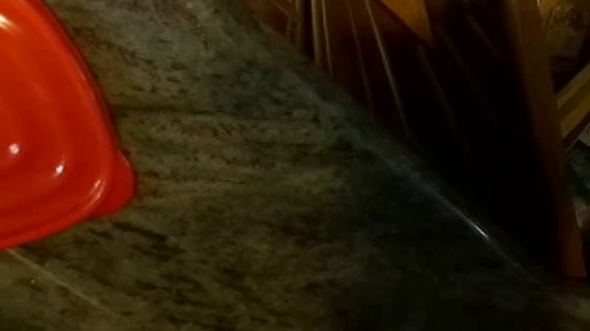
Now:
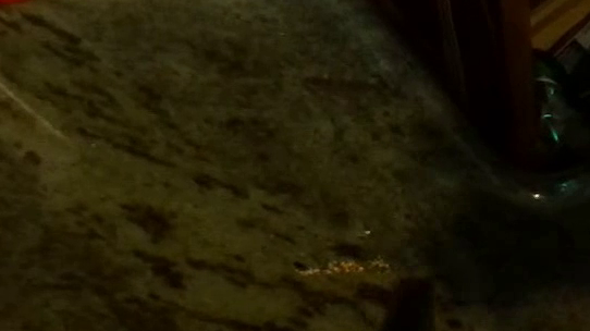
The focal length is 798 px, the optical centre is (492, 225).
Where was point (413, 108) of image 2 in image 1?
[474, 246]
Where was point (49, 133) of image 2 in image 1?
[141, 325]
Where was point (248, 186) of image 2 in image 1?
out of view
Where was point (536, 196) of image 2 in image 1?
out of view
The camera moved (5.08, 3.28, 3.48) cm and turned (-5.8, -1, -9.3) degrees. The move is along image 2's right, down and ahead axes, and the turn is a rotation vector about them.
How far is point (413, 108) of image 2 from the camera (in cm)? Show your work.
Same point in image 1: (474, 246)
Lens distortion: small
Without the rotation = (474, 246) rotated by (5.8, 1, 9.3) degrees = (491, 163)
Parallax in x = 491 - 413 = 78 px
Pixels from centre = 491 - 492 = -1 px
Depth = (focal length * move right - pixels from centre * move ahead) / parallax = (798 * 5.08 - (-1) * 3.48) / 78 = (4053.84 - (-3.48)) / 78 = 4057.32 / 78 = 52.0 cm
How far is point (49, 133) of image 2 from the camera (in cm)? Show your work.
Same point in image 1: (141, 325)
Lens distortion: small
Without the rotation = (141, 325) rotated by (5.8, 1, 9.3) degrees = (154, 188)
Parallax in x = 154 - 49 = 105 px
Pixels from centre = 154 - 492 = -338 px
Depth = (focal length * move right - pixels from centre * move ahead) / parallax = (798 * 5.08 - (-338) * 3.48) / 105 = (4053.84 - (-1176.24)) / 105 = 5230.08 / 105 = 49.8 cm
